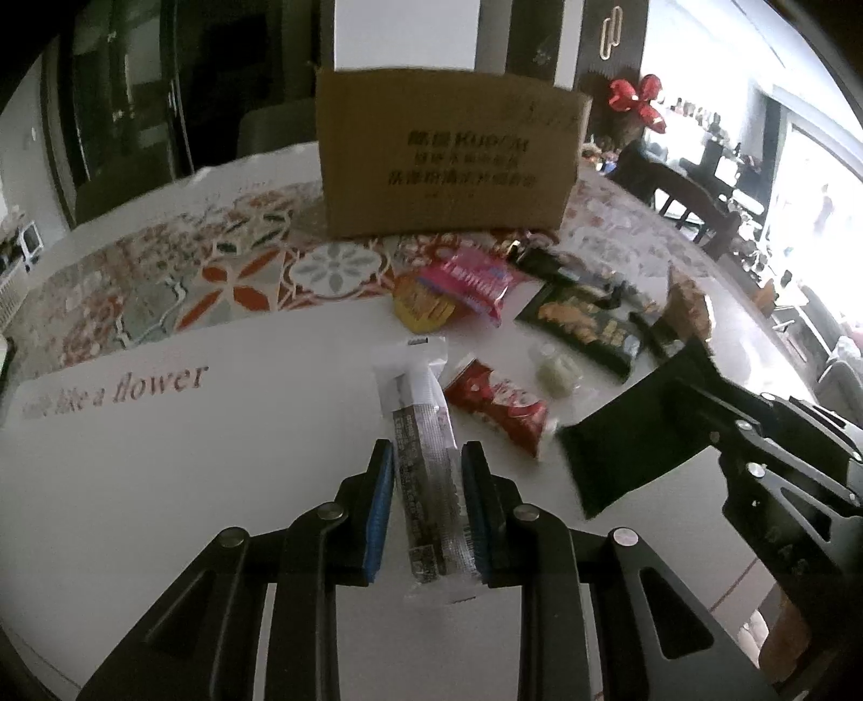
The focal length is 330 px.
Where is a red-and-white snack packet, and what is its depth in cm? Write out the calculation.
Location: (478, 387)
Opposite edges: (455, 376), (548, 434)
Apparent size = √((548 - 455)² + (434 - 376)²) = 110 px
Physical size ≈ 5.4 cm
Depth = focal length × physical size / apparent size = 330 × 5.4 / 110 = 16.2 cm
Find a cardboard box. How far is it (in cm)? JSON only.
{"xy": [418, 149], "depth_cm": 21.6}
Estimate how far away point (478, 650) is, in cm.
9.4
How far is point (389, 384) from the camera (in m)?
0.132
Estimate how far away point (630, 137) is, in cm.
185.0
